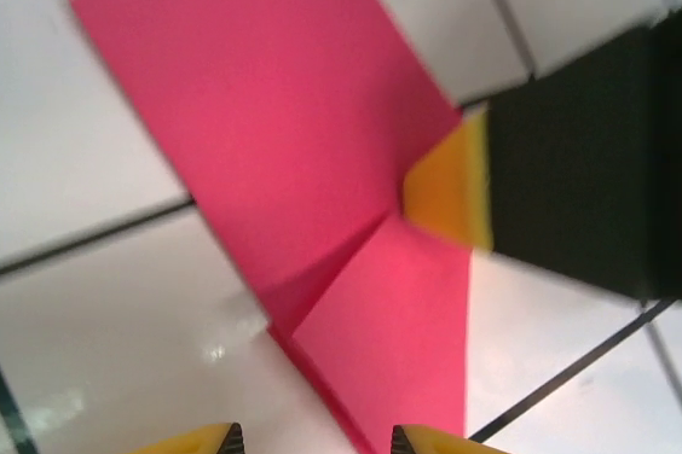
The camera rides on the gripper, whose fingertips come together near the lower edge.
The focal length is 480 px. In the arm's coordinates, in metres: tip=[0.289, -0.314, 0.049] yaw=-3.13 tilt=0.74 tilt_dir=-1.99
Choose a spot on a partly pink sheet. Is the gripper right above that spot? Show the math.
Partly pink sheet: at (282, 93)
Spot straight below the gripper: (266, 424)
Offset right in the picture ≈ 0.001 m
Offset up in the picture ≈ 0.097 m
Picture right, in the arm's axes = (cos(yaw), sin(yaw)) = (cos(-3.13), sin(-3.13)) = (-1.000, -0.012)
Picture up, in the arm's axes = (-sin(yaw), cos(yaw)) = (0.012, -1.000)
Move = offset right * picture right + offset up * picture up = 0.001 * (-1.000, -0.012) + 0.097 * (0.012, -1.000) = (0.000, -0.097) m
Goal = tip + move = (0.289, -0.314) + (0.000, -0.097) = (0.289, -0.411) m
Length of the move = sqrt(0.000^2 + (-0.097)^2) = 0.097 m
Lined up (within 0.02 m)? 0.097 >= 0.02, so no
